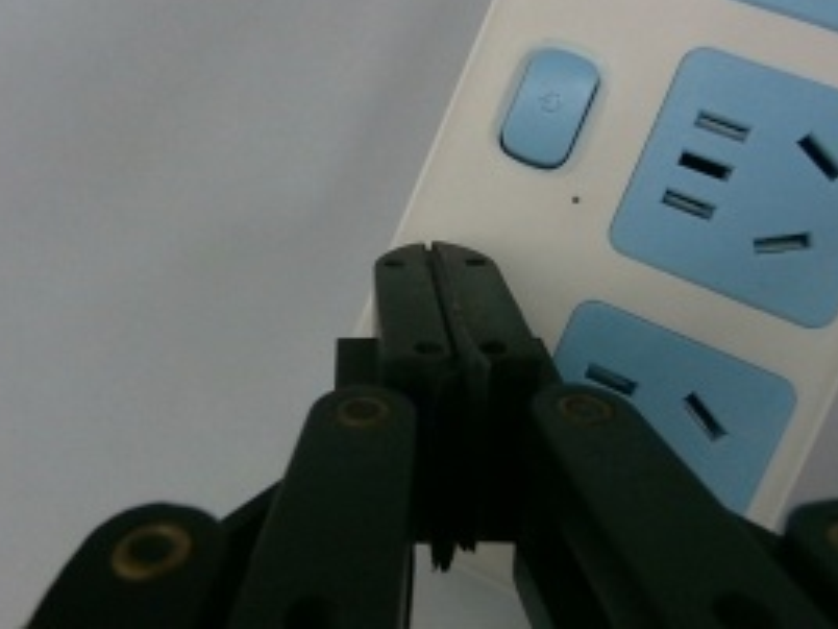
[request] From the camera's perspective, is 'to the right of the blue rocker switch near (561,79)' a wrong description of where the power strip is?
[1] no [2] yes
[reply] [1] no
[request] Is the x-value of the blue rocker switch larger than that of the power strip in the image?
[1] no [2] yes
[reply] [1] no
